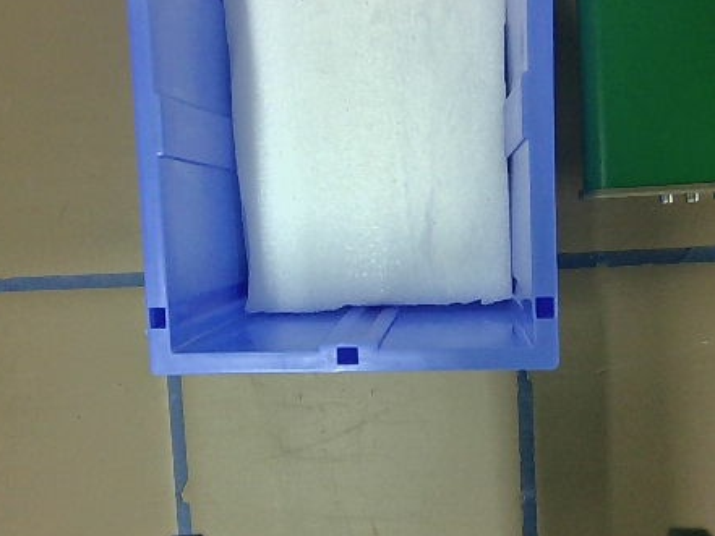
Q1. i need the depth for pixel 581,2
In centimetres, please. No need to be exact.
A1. Approximately 41 cm

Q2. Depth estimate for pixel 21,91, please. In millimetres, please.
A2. Approximately 522 mm

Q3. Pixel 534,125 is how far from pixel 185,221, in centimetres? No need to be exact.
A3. Approximately 18 cm

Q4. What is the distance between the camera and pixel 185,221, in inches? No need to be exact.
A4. Approximately 16 in

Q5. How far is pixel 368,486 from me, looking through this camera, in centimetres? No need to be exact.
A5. Approximately 51 cm

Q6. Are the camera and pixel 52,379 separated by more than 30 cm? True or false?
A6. True

